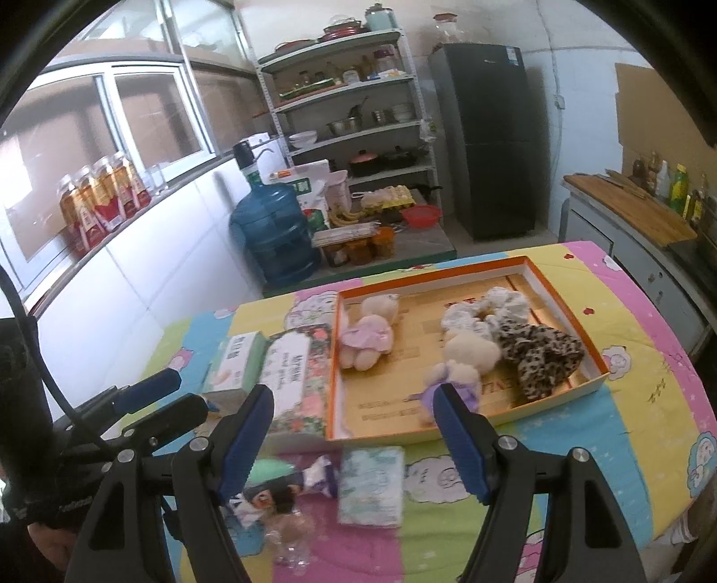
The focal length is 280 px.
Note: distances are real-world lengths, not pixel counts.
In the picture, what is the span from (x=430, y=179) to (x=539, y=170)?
34.07 inches

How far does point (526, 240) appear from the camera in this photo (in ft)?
5.805

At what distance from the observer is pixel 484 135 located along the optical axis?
1.370 meters

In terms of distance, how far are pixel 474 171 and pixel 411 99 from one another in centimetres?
79.8

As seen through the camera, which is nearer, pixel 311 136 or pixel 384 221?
pixel 384 221

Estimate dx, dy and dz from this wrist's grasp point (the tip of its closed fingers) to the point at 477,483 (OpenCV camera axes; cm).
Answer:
(3.5, 1.4, -6.4)

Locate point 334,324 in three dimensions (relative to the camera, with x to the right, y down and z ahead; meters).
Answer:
(-0.026, 0.014, 0.351)

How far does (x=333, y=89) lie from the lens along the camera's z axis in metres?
1.355

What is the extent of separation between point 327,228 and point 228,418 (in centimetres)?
135.1

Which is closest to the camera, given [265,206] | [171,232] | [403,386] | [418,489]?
[418,489]

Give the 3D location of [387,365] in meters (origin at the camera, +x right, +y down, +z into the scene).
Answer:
(0.038, 0.061, 0.318)

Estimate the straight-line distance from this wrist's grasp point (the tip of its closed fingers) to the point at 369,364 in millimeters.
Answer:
177

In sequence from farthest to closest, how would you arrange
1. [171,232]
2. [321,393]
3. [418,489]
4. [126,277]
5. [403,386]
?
[171,232], [126,277], [403,386], [321,393], [418,489]

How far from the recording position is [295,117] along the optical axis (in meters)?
1.723

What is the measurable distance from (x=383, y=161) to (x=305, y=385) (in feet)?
6.416

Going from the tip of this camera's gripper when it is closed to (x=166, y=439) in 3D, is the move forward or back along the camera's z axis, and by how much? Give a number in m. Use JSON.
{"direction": "back", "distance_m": 0.022}

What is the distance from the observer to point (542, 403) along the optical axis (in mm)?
203

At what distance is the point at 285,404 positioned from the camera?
0.249 meters

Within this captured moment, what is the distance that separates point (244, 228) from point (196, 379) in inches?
28.72

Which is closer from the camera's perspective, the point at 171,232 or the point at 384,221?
the point at 171,232

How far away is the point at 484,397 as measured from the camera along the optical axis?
25.4cm

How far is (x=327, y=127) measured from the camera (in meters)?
1.780

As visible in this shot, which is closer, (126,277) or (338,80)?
(126,277)

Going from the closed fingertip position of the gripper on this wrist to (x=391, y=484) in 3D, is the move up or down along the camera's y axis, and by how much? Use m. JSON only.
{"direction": "down", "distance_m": 0.110}

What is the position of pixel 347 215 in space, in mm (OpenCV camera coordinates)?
(-43, -516, 1383)

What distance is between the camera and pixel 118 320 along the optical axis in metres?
0.425

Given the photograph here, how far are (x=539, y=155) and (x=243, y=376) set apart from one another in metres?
2.208
